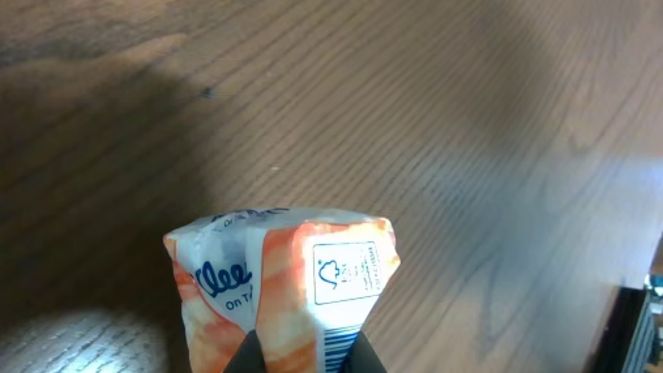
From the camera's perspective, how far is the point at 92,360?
0.101 meters

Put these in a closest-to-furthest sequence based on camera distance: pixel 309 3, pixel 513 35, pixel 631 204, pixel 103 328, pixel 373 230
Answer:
1. pixel 373 230
2. pixel 103 328
3. pixel 309 3
4. pixel 513 35
5. pixel 631 204

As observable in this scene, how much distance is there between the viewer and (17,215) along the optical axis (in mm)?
90

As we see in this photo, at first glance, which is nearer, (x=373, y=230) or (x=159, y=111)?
(x=373, y=230)

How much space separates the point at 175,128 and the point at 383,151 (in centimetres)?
8.9

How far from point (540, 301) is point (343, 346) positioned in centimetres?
27.1

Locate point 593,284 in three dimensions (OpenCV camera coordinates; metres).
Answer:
(0.224, 0.085, 0.376)

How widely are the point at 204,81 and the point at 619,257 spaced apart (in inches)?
17.86

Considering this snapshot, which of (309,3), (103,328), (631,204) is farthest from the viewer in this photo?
(631,204)

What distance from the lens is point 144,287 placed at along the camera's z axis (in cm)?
11.0

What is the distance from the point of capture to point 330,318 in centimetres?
7.2

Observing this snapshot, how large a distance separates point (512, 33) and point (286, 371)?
25.0cm

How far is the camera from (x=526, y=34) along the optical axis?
271 millimetres

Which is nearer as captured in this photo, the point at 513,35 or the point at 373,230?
the point at 373,230

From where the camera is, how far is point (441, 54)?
0.679 ft

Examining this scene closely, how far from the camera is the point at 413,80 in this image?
192 mm

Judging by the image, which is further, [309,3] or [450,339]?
[450,339]

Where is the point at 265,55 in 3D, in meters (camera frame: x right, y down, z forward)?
(-0.022, -0.042, 0.137)

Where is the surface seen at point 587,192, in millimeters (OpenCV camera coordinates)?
(207, 5, 357)

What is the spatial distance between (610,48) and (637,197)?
17.4 cm

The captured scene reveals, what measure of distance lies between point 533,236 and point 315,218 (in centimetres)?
24.5

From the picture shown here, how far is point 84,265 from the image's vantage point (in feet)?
0.327

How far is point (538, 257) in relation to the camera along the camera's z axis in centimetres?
29.2
